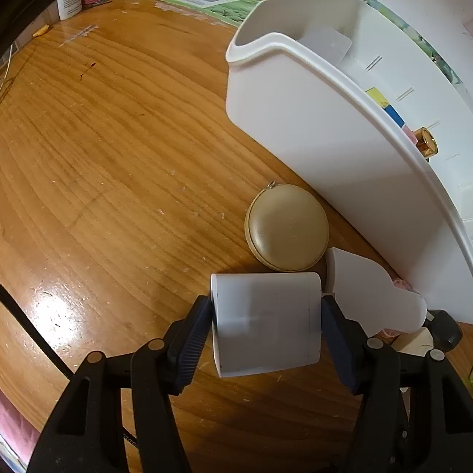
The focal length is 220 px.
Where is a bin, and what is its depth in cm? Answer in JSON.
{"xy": [335, 153], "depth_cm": 10.8}
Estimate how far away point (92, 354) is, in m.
0.060
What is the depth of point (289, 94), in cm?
8.9
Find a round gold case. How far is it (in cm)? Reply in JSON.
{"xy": [286, 233], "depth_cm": 12.7}
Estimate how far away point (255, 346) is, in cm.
9.7
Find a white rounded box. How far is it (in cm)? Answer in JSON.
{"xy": [266, 320], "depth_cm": 10.1}
